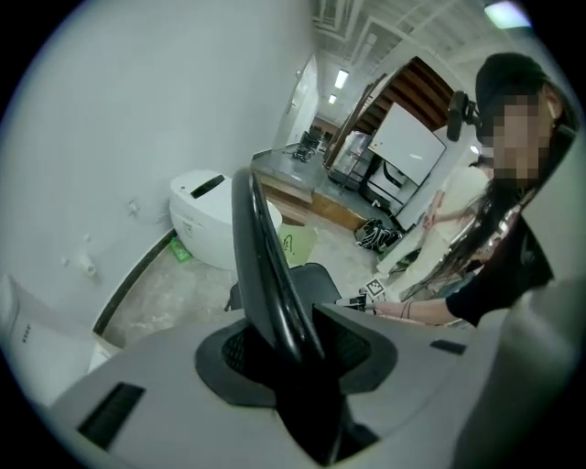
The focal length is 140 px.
[request] Depth reading at pixel (327, 171)? Tell me briefly.
[reply] Roughly 312 cm.
[request] Depth reading at pixel (226, 151)? Tell me briefly.
[reply] Roughly 116 cm.
[request] Depth reading at pixel (232, 147)? Tell me briefly.
[reply] Roughly 121 cm.
[request] Depth reading at pixel (353, 160)? Tell me briefly.
[reply] Roughly 235 cm.
[request] Depth reading at pixel (317, 173)? Tell me briefly.
[reply] Roughly 264 cm.
[request] Depth reading at pixel (327, 112)? Tell me briefly.
[reply] Roughly 459 cm.
[request] Checking: how far is pixel (311, 212) from my camera right now? Tell me briefly.
[reply] Looks like 199 cm.
